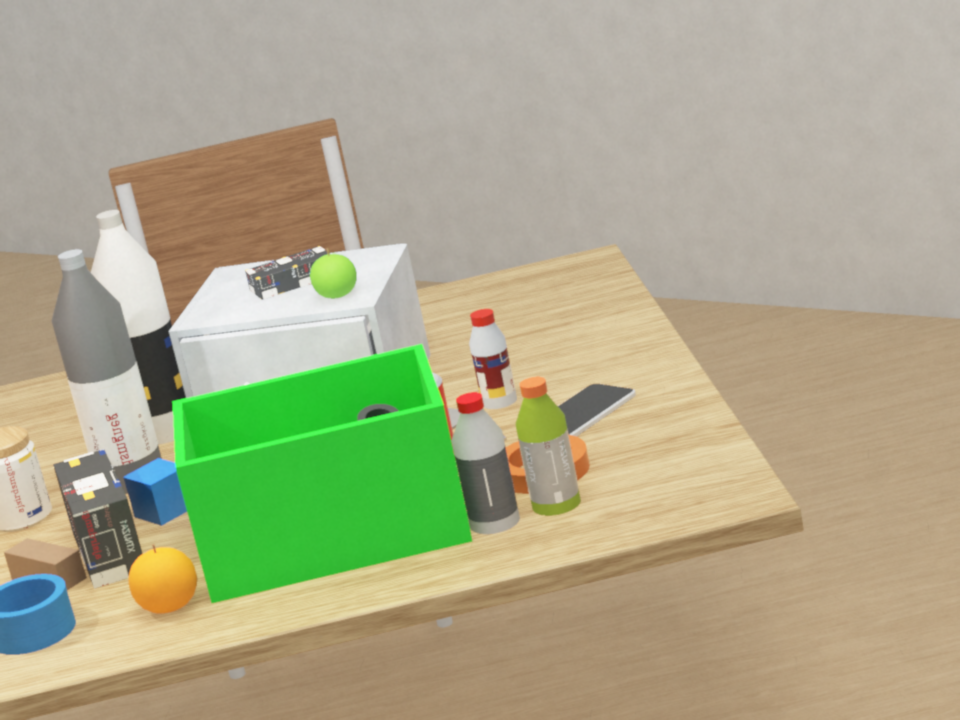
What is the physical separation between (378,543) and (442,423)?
15.8 cm

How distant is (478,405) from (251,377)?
18.91 inches

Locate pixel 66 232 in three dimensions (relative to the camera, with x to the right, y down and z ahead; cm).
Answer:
(-120.5, -37.1, 648.3)

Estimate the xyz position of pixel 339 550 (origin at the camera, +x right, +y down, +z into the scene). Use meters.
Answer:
(-0.157, 0.213, 2.484)

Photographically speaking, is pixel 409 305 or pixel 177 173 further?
pixel 177 173

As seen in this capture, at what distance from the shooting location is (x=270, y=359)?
283.9 centimetres

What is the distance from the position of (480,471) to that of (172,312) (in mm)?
1736

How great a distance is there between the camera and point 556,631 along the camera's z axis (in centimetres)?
388.6

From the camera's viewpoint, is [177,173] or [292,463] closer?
[292,463]

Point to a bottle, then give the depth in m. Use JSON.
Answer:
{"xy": [141, 317], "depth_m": 2.886}

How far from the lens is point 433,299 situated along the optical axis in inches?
128.68

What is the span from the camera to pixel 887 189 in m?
4.804

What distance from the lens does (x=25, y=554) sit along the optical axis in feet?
8.558

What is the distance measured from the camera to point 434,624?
3995mm

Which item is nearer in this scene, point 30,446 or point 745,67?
point 30,446

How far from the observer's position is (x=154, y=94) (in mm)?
6026

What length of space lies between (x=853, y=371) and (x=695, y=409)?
6.633ft

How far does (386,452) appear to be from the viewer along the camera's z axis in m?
2.451
